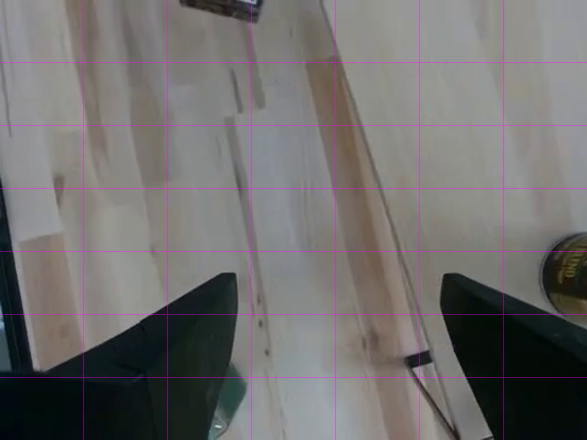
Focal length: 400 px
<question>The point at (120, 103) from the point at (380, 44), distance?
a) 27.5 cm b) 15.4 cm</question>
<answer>a) 27.5 cm</answer>
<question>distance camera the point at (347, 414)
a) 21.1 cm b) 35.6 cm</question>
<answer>b) 35.6 cm</answer>
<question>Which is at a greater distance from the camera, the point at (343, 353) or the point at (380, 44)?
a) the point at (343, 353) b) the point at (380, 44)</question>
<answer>a) the point at (343, 353)</answer>
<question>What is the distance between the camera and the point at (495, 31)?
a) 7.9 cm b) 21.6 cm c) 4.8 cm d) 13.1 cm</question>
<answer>b) 21.6 cm</answer>
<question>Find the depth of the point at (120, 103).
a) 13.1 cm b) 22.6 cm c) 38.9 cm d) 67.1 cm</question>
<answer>c) 38.9 cm</answer>
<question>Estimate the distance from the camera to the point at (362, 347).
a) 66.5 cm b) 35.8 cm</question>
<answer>b) 35.8 cm</answer>
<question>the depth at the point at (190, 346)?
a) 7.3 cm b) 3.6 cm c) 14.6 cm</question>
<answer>a) 7.3 cm</answer>
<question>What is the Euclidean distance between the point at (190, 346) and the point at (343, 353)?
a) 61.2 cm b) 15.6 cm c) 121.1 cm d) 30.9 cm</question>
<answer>d) 30.9 cm</answer>
